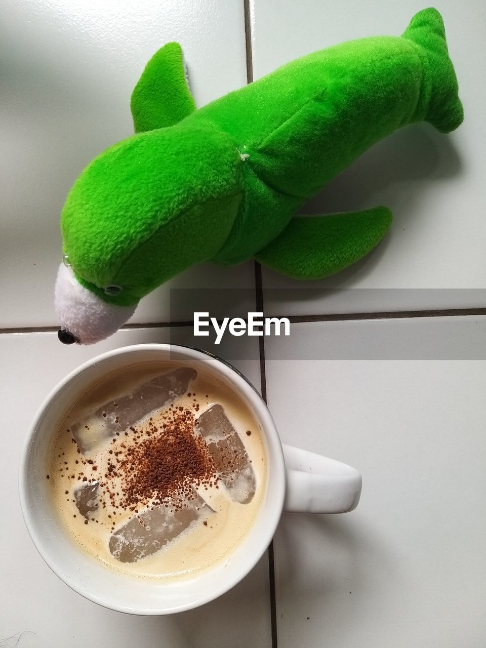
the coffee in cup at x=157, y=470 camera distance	9.7 inches
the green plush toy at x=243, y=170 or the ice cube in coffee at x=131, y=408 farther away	the ice cube in coffee
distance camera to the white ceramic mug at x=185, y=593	9.1 inches
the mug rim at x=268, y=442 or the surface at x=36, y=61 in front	the mug rim at x=268, y=442
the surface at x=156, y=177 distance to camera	7.5 inches
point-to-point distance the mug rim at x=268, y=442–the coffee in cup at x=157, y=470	2.0 inches
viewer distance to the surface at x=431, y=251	10.6 inches
